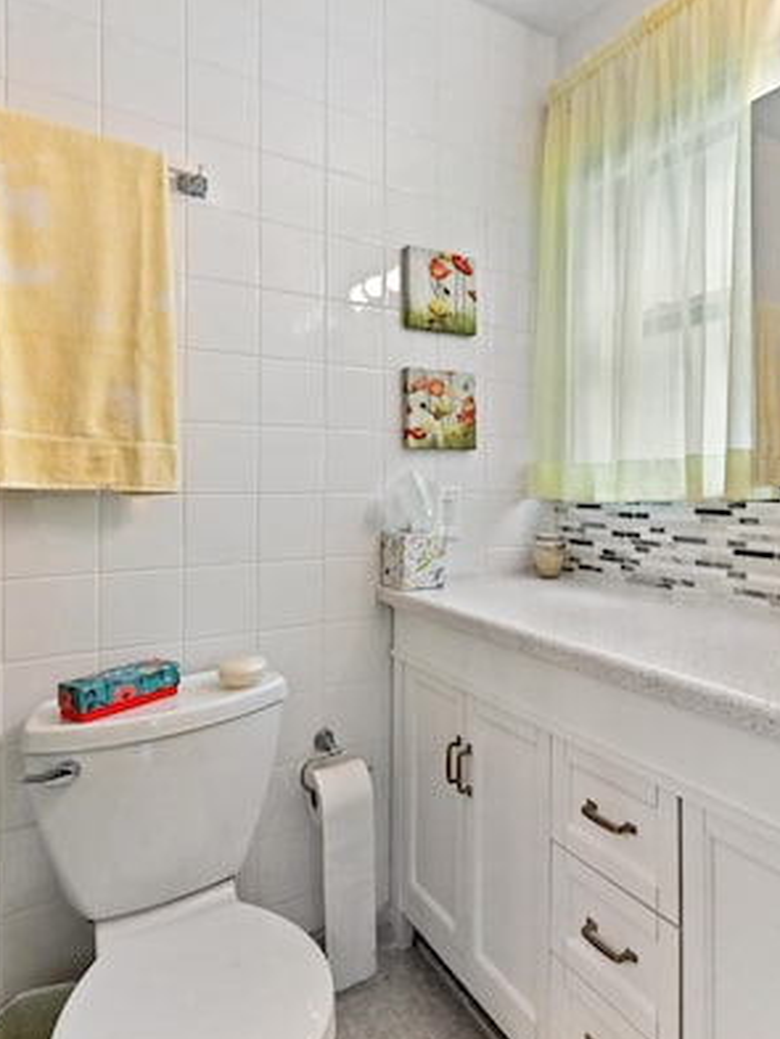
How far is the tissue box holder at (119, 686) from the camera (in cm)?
120.3
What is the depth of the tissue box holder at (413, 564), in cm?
166.0
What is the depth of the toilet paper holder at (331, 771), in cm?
158.7
